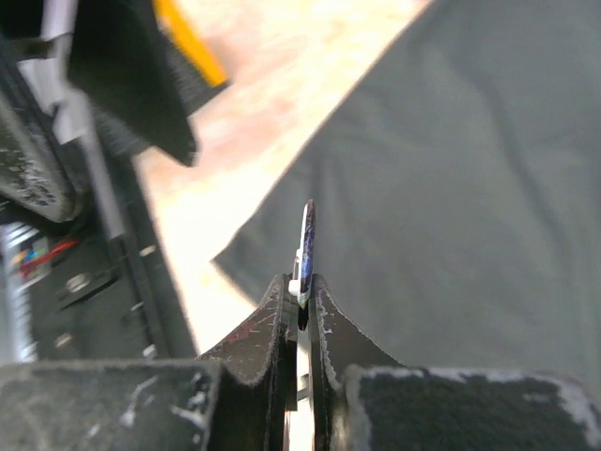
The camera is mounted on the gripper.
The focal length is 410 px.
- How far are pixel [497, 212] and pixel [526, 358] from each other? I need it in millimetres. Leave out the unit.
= 113
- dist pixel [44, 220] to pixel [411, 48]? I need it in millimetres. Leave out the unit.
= 399
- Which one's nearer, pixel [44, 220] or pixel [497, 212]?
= pixel [497, 212]
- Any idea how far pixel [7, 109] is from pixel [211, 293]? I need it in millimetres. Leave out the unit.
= 268
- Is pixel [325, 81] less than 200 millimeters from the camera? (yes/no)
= No.
